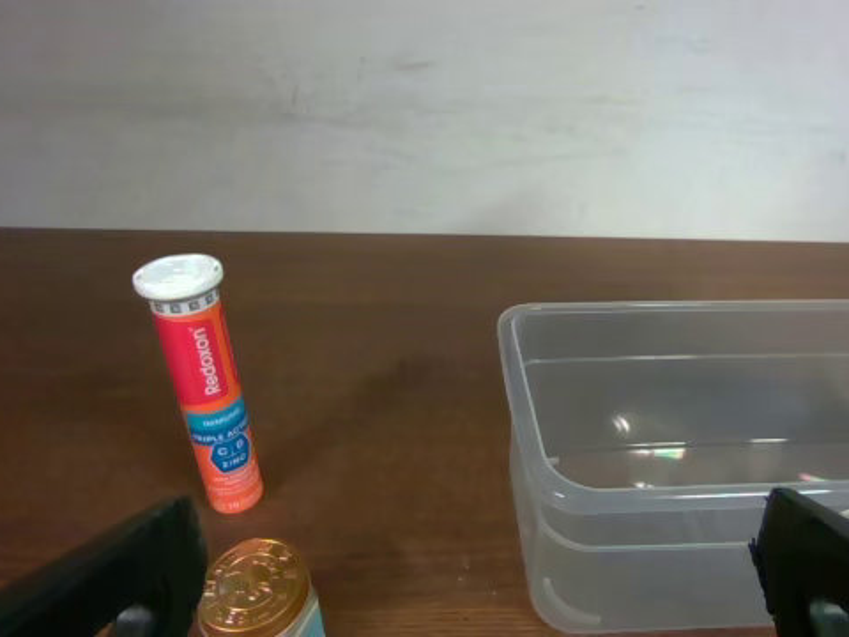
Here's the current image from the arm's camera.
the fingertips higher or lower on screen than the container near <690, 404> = lower
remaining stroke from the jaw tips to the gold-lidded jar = 70 mm
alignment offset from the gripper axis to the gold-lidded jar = left by 82 mm, down by 110 mm
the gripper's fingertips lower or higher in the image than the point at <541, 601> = higher
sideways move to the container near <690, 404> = right by 121 mm
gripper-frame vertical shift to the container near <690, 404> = down by 123 mm
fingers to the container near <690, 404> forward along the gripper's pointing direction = 214 mm
